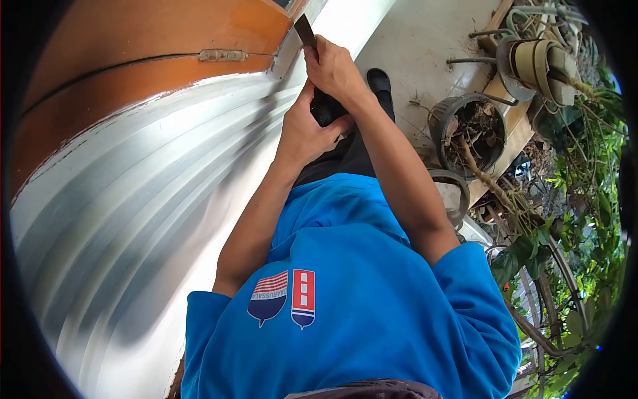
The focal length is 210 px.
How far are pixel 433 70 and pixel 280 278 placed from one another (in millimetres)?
1163

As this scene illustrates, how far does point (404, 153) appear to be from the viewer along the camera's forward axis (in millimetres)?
257

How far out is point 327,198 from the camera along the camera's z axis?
1.288 ft

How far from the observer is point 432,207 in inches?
10.50

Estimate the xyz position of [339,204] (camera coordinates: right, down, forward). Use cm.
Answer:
(3.1, 2.3, 38.0)

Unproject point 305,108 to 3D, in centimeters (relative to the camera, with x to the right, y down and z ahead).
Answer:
(-2.3, -11.6, 26.5)

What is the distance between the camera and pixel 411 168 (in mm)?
260

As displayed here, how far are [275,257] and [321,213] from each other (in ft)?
0.377

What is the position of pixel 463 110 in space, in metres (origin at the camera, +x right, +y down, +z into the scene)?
(0.547, -0.316, 0.605)

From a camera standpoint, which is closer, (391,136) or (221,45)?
(221,45)

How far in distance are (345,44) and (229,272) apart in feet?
2.332

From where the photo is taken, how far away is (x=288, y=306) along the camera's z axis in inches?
7.64

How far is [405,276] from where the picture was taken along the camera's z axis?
0.210m

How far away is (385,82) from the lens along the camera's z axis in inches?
35.31

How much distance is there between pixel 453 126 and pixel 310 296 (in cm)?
75.9

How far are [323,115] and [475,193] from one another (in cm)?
123.4

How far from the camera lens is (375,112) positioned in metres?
0.244

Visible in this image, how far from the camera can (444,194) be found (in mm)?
683

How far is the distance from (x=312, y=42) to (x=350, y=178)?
0.281m
